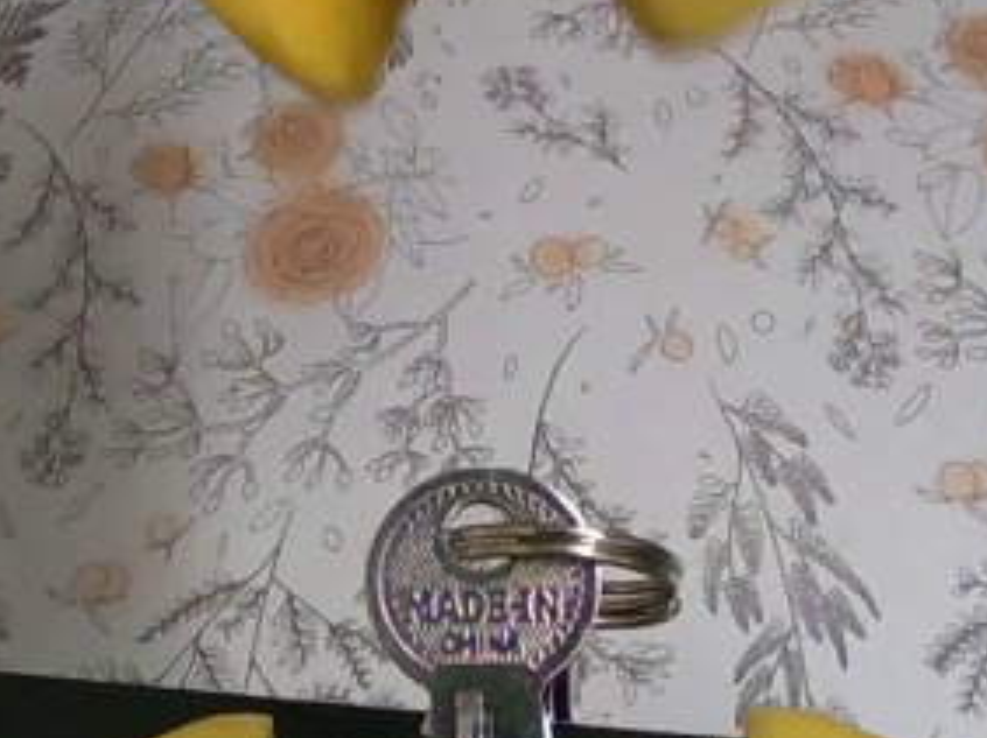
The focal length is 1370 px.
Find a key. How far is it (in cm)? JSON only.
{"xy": [488, 585], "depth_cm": 9.5}
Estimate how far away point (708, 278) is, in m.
0.352
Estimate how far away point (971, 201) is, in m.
0.358
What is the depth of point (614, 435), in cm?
32.8
